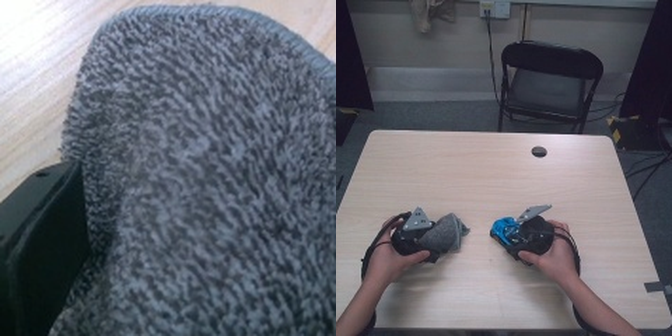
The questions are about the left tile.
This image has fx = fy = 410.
**Question:** How far back from the lens is the folded grey terry cloth at (224, 122) in centimeters?
**Answer:** Approximately 8.5 cm.

**Question:** Please determine how far apart the folded grey terry cloth at (224, 122) and the surface at (289, 219) are. Give it in centimeters.
**Answer:** Close to 2.4 cm.

**Question:** Quick check: how far is the surface at (156, 158) from the surface at (135, 203) in centimeters?
**Answer:** 1.0 cm or so.

